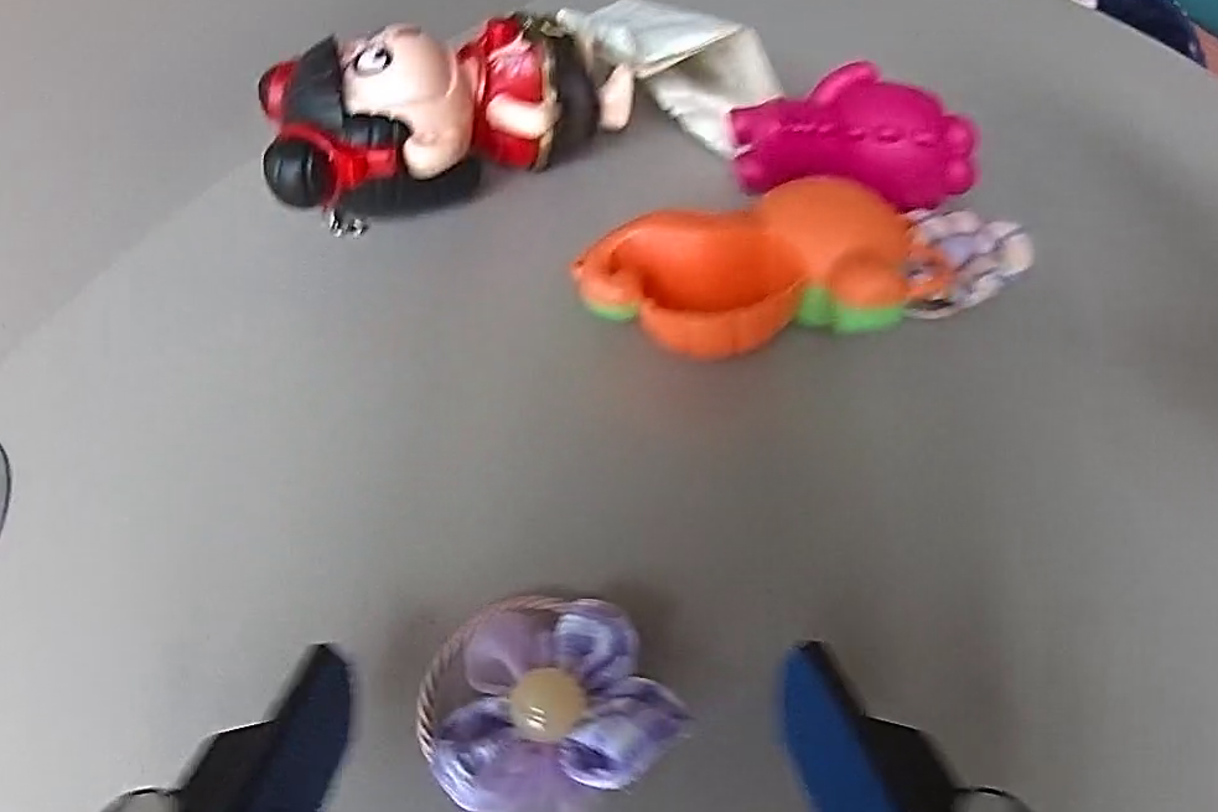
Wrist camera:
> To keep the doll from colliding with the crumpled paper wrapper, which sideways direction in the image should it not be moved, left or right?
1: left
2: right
2: right
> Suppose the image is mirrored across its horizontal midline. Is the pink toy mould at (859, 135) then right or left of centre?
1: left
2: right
2: right
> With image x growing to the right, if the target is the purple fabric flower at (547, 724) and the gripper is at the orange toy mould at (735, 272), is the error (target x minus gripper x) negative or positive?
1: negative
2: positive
1: negative
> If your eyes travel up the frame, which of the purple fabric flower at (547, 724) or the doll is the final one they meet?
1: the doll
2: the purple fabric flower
1: the doll
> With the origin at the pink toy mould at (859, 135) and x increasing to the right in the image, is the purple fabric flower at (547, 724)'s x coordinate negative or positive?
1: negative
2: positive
1: negative
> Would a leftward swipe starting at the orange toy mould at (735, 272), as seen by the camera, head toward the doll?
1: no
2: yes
2: yes
